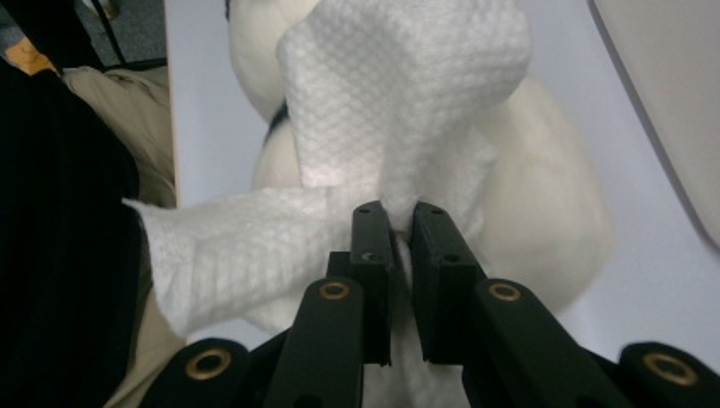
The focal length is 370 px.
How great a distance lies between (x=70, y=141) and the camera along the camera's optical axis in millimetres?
303

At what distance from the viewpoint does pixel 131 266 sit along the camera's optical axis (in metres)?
0.320

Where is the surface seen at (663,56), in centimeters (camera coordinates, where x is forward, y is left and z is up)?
(23.1, -19.1, 9.3)

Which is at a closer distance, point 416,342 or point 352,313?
point 352,313

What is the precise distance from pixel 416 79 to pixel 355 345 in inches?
2.36

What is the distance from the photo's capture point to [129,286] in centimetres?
31.5

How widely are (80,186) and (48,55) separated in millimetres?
317

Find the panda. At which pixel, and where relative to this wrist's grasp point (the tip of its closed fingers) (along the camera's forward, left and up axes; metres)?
(544, 213), offset (0.009, -0.052, 0.004)

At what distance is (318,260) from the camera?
102 mm

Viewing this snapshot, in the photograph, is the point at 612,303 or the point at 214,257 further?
the point at 612,303

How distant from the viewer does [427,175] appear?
0.102 metres

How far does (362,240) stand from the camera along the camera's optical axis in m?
0.083

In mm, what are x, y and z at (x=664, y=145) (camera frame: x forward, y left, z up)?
(242, -202, 39)

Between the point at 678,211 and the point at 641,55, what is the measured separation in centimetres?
10.7

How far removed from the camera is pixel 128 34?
108.8 centimetres

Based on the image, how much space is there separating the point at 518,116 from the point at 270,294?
0.086m

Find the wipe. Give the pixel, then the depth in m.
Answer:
[399,85], 0.090 m

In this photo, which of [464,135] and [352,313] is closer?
[352,313]

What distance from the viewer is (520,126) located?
10.7 cm
